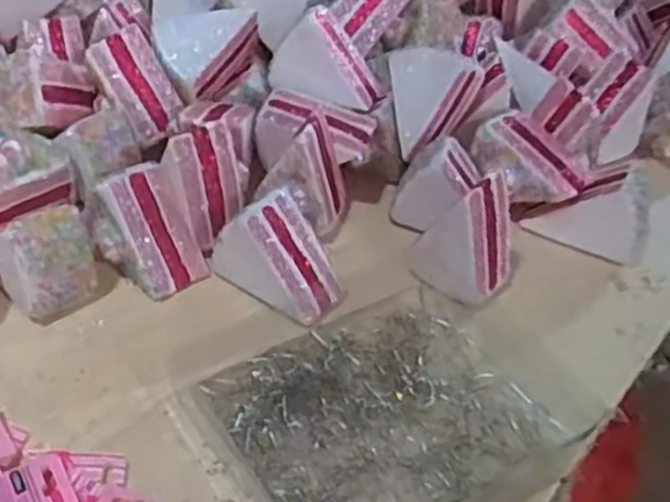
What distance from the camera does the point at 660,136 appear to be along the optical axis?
84.4cm

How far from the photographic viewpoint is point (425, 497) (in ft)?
1.518

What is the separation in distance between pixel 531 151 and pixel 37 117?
0.400 meters

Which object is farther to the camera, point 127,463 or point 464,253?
point 464,253

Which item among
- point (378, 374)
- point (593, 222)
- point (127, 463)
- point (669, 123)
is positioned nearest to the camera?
point (127, 463)

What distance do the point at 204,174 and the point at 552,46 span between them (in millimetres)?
400

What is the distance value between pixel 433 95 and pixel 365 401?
0.888 feet

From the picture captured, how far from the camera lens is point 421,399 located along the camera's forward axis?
516 millimetres

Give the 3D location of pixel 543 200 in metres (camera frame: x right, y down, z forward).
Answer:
(0.170, -0.040, 0.652)

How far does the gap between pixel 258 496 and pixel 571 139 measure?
1.401 feet

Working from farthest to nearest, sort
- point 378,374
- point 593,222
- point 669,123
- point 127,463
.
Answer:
1. point 669,123
2. point 593,222
3. point 378,374
4. point 127,463

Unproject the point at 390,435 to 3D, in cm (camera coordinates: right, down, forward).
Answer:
(3.5, 11.8, 49.1)

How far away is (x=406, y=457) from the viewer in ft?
1.578

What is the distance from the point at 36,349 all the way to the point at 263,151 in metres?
0.256

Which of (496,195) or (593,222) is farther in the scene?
(593,222)

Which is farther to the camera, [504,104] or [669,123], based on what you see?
[669,123]

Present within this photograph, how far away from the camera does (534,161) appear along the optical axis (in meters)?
0.658

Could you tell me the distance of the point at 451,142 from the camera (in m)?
0.638

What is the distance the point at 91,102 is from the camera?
66.0 cm

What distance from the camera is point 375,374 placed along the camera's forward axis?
524 millimetres

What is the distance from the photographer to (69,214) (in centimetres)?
50.8

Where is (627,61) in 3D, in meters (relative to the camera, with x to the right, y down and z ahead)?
(0.275, -0.177, 0.766)

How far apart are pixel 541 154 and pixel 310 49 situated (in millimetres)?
212
